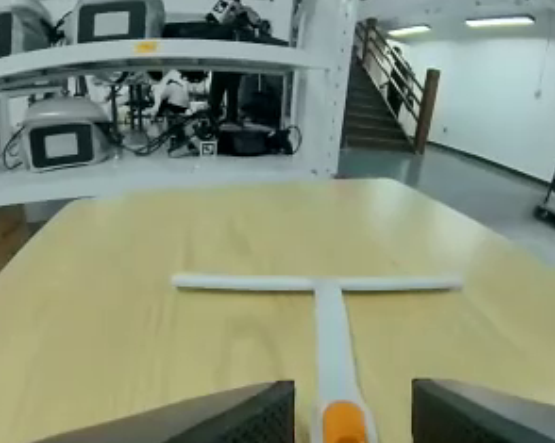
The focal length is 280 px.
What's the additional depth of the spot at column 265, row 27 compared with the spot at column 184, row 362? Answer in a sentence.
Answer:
The camera's distance to the spot at column 265, row 27 is greater than its distance to the spot at column 184, row 362 by 81.6cm.
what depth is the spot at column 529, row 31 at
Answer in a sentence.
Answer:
Judging by eye, the spot at column 529, row 31 is 249.7cm from the camera.
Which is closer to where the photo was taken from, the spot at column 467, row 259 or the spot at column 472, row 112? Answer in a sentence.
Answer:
Of the spot at column 467, row 259 and the spot at column 472, row 112, the one in front from the camera's view is the spot at column 467, row 259.
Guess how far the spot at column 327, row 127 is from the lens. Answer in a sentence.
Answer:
The range from the camera to the spot at column 327, row 127 is 96.0cm.
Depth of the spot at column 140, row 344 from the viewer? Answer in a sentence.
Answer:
In this image, the depth of the spot at column 140, row 344 is roughly 17.8cm.
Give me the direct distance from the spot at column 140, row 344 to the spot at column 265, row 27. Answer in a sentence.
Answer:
A string stretched from the spot at column 140, row 344 to the spot at column 265, row 27 would measure 112.9cm.
